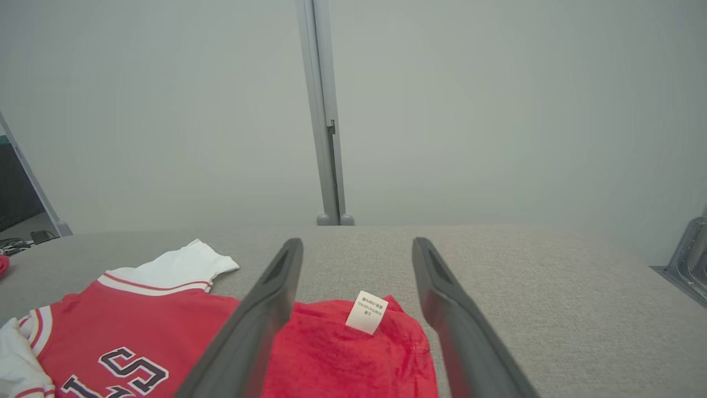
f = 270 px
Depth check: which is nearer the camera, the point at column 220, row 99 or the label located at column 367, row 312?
The label located at column 367, row 312.

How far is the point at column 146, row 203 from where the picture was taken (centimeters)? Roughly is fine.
86 centimeters.

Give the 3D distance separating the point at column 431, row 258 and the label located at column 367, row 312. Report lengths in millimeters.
144 millimeters.

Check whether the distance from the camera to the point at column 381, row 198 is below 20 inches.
No.

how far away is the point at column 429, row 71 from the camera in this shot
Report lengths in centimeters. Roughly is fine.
61 centimeters.

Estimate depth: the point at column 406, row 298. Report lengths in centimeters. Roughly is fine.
29 centimeters.

